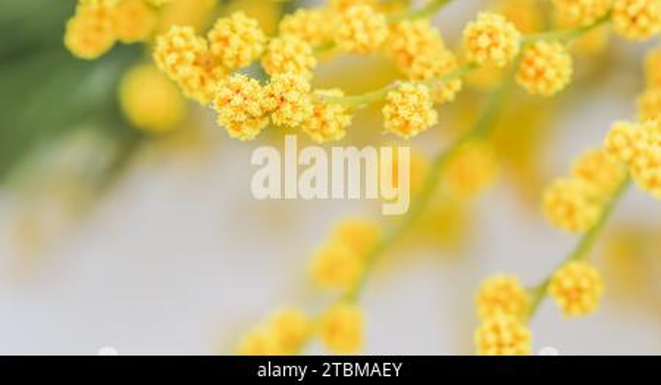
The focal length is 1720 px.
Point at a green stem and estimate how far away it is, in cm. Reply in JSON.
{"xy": [434, 184], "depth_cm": 19.9}
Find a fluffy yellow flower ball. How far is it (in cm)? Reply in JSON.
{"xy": [152, 100], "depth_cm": 22.2}
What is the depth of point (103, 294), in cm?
23.3
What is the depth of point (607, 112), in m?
0.222
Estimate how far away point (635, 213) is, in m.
0.223
